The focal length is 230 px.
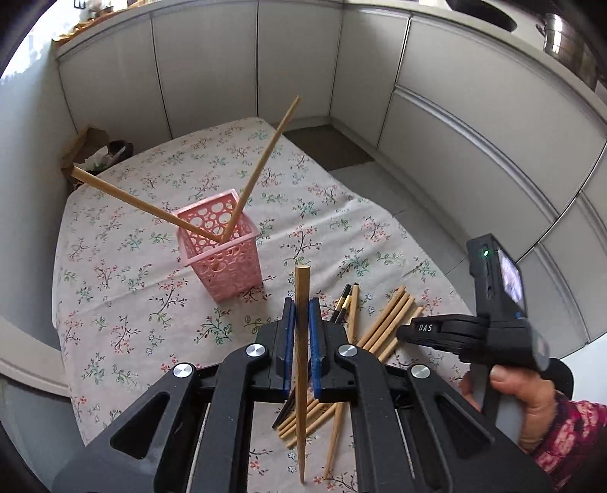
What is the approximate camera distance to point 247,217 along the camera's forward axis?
0.224m

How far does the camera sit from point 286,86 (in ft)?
2.831

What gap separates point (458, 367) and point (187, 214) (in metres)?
0.378

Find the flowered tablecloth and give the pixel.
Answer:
(125, 288)

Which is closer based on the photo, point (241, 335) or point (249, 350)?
point (249, 350)

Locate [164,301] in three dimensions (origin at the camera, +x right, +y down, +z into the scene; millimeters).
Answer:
(-181, 69, 262)

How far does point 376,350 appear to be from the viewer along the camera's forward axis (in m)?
0.244

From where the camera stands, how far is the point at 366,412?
0.049m

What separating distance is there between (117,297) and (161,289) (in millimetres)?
77

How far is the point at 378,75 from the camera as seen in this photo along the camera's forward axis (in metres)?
0.706

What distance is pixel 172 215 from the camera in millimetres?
198

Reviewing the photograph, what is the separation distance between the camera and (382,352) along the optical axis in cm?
24.3

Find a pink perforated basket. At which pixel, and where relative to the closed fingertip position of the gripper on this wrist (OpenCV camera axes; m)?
[222,250], offset (-0.072, -0.033, 0.070)

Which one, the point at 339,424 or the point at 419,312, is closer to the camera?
the point at 339,424

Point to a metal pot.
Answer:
(565, 42)

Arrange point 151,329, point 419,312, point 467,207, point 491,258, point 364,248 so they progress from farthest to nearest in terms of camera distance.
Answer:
1. point 467,207
2. point 364,248
3. point 419,312
4. point 151,329
5. point 491,258

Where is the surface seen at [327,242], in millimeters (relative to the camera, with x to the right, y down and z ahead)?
(34, -9, 334)

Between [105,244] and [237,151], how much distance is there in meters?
0.322

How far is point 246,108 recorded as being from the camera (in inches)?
34.05

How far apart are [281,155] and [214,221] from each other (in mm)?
264

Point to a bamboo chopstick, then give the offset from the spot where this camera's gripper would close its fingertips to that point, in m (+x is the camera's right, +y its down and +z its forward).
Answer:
[302,288], offset (0.000, -0.015, -0.014)
